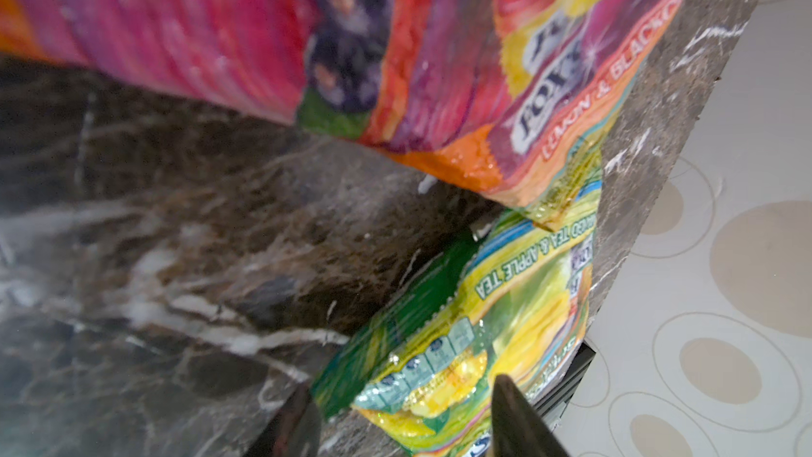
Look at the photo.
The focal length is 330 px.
Checking alignment with the yellow-green snack packet at pixel (450, 340): does the arm go left or right?
right

How much should the hand move up or down, in its own frame, to line up with the yellow-green snack packet at pixel (450, 340) (centimeters)?
1.0 up

How far must I push the gripper forward so the fingertips line up with the yellow-green snack packet at pixel (450, 340) (centimeters)? Just the number.
1.0

